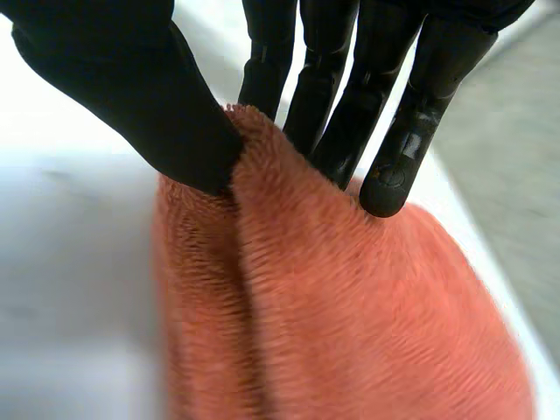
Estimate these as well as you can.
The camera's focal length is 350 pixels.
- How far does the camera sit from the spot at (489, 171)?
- about 677 millimeters
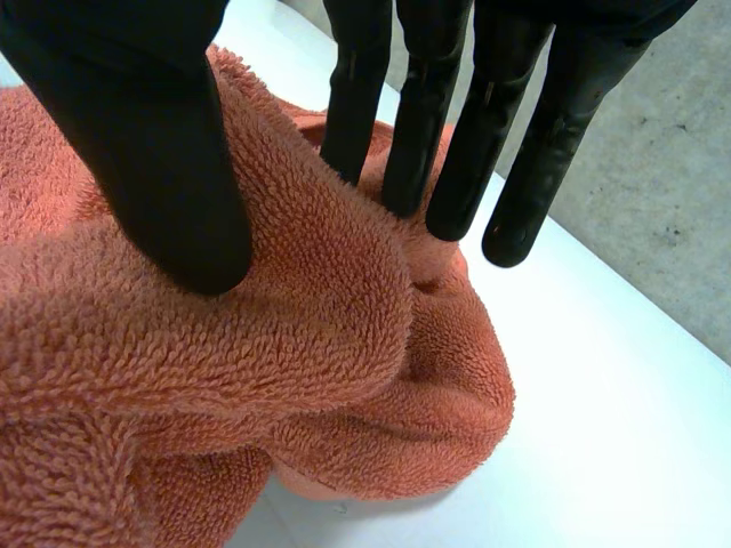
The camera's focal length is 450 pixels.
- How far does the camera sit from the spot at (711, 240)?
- about 495 millimeters
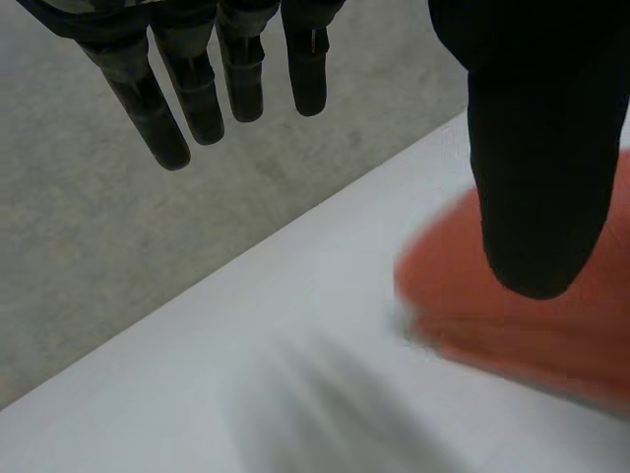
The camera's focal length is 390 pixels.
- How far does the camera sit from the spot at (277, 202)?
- about 693 millimeters
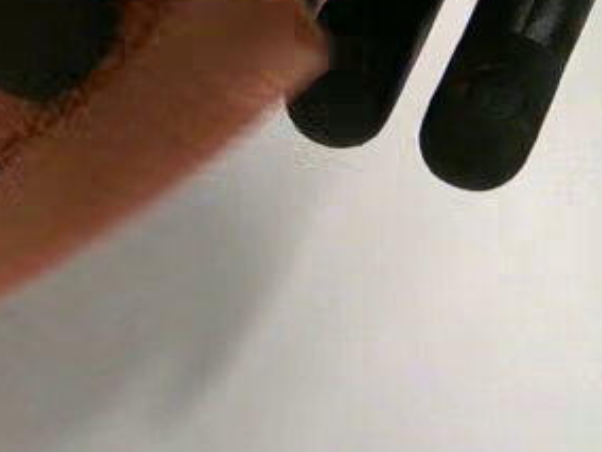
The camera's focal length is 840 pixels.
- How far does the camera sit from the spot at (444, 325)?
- about 283 millimeters
